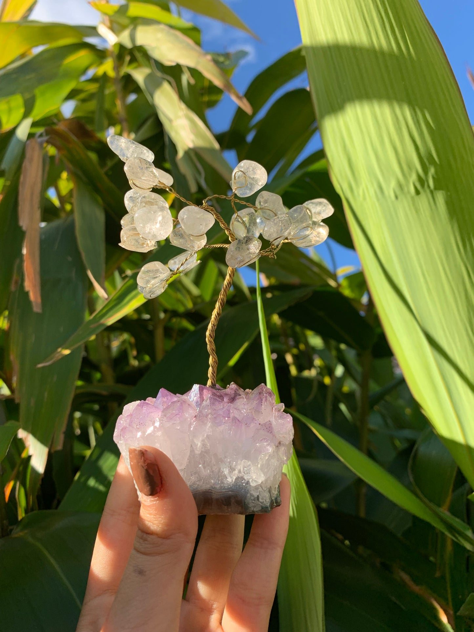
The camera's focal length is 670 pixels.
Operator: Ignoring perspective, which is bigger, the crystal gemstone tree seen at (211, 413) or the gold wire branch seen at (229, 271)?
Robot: Out of the crystal gemstone tree seen at (211, 413) and the gold wire branch seen at (229, 271), the one that is bigger in person is the crystal gemstone tree.
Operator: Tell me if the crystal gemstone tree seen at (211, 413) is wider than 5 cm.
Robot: yes
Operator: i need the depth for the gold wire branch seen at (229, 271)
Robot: The camera is separated from the gold wire branch seen at (229, 271) by 25 cm.
